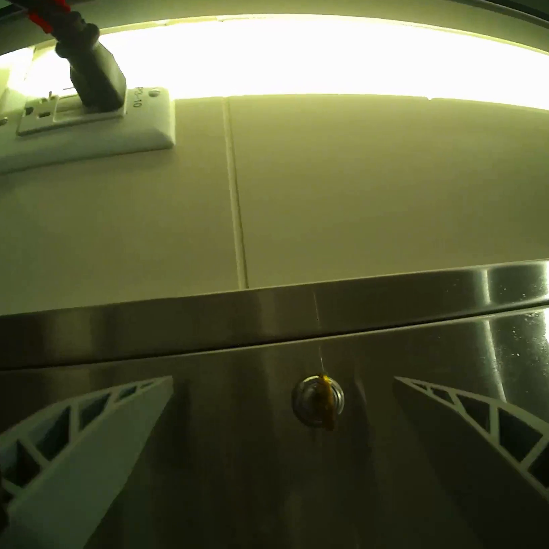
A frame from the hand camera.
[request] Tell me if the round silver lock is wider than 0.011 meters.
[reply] yep
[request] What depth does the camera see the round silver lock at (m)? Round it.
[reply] 0.14
